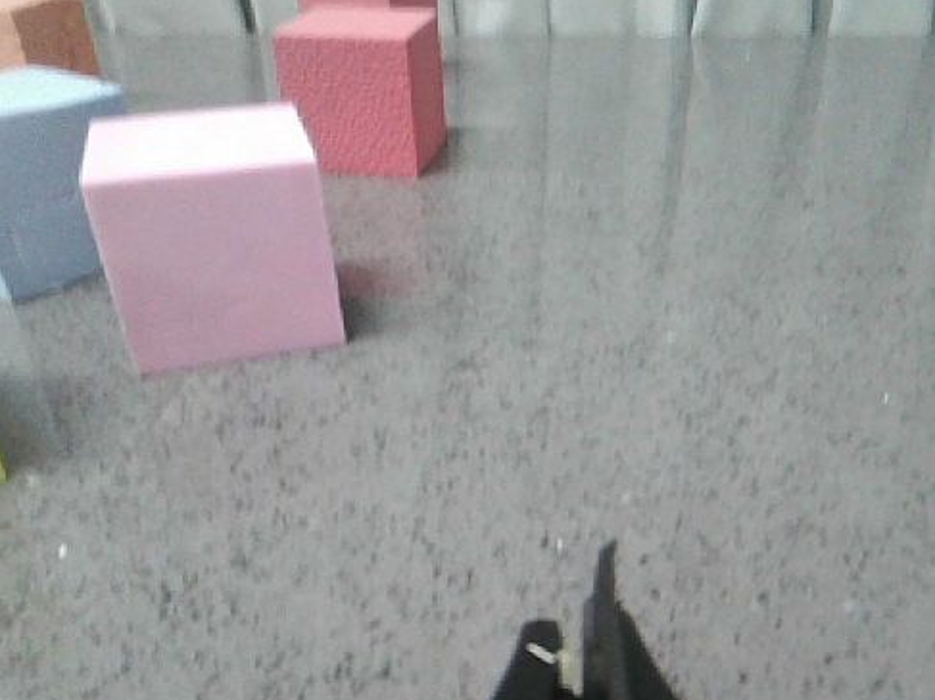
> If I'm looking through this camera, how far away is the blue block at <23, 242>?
About 32.8 cm
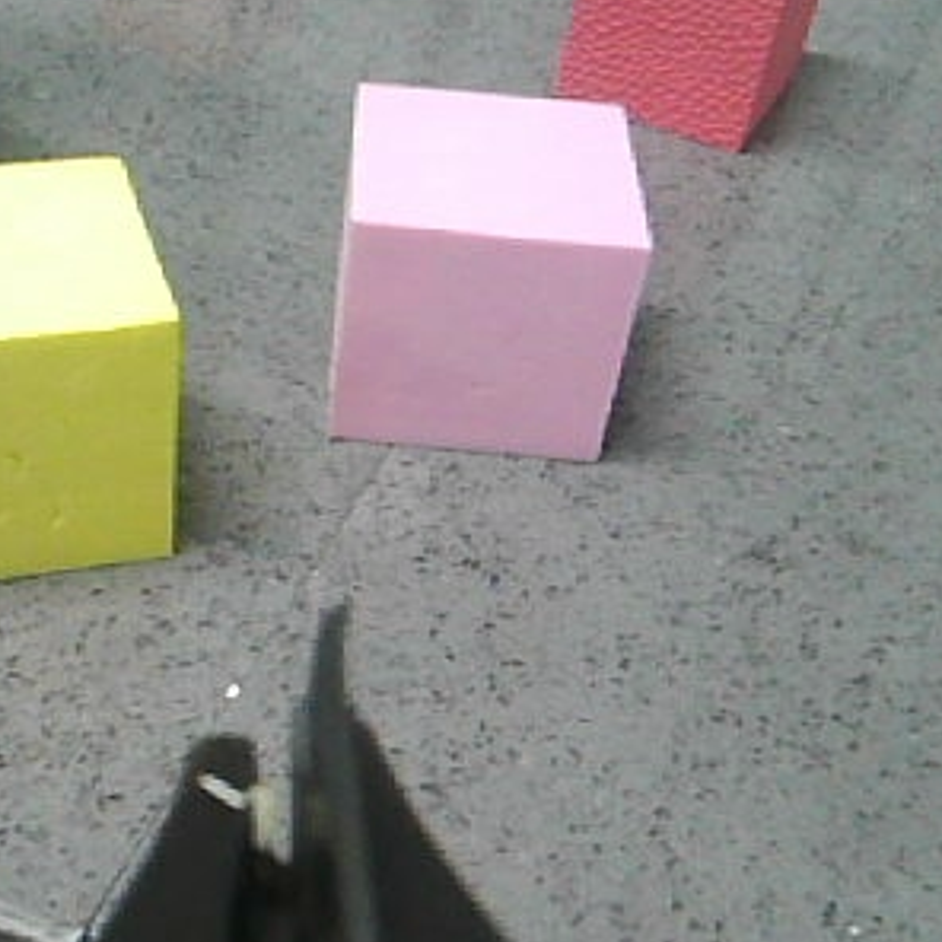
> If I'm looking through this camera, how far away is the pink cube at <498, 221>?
About 32.5 cm
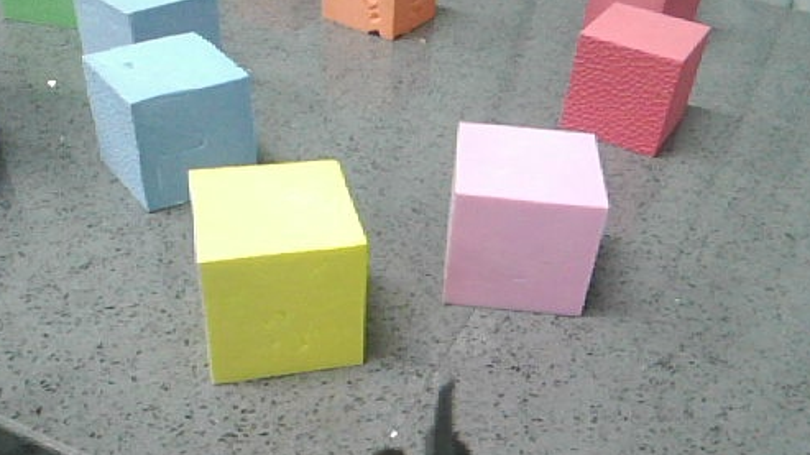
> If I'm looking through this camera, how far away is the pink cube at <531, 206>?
About 32.6 cm
